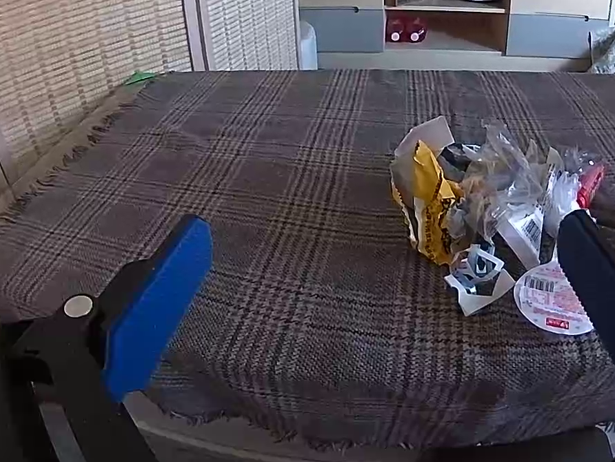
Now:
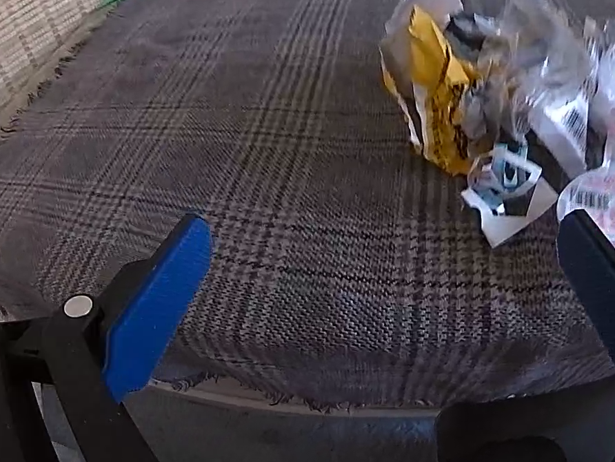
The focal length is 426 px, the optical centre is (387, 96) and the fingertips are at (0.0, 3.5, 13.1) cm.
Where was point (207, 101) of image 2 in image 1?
[240, 191]
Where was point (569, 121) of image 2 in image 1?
[527, 229]
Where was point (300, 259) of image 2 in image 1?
[322, 318]
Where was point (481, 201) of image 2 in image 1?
[459, 283]
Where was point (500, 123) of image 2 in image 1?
[476, 229]
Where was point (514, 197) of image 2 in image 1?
[483, 281]
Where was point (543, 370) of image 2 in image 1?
[506, 413]
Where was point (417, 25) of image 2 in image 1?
[420, 154]
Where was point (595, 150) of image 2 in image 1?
[548, 249]
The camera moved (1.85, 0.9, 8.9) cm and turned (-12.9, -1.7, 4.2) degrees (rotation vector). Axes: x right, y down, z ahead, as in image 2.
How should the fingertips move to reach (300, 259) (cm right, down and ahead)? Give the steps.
In image 1: (322, 318)
Lens distortion: large, but it mostly cancels out here
Without the rotation = (322, 318) rotated by (12.9, 1.7, -4.2) degrees = (351, 210)
Disparity in x = 351 − 300 = 51 px
Pixels from centre = 351 − 387 = -36 px
Depth = (focal length × move right − pixels from centre × move ahead) ÷ disparity = (426 × 1.85 − (-36) × 8.9) ÷ 51 = (788.1 − (-320.4)) ÷ 51 = 1108.5 ÷ 51 = 21.7 cm
Right of the camera ≈ -4.8 cm
Down from the camera ≈ 8.9 cm
Offset = (right, down, depth) − fingertips = (-4.8, 8.9, 21.7) − (0.0, 3.5, 13.1) = (-4.8, 5.4, 8.6) cm
If I closed now, would that point be between the fingertips? no
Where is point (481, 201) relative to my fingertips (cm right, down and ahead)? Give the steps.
In image 1: (459, 283)
Lens distortion: too large to triangulate
Estimated depth ≈ 21.7 cm
Right of the camera ≈ 5.0 cm
Down from the camera ≈ 5.6 cm
Offset = (right, down, depth) − fingertips = (5.0, 5.6, 21.7) − (0.0, 3.5, 13.1) = (5.0, 2.1, 8.6) cm
If I closed now, would that point be between the fingertips? no
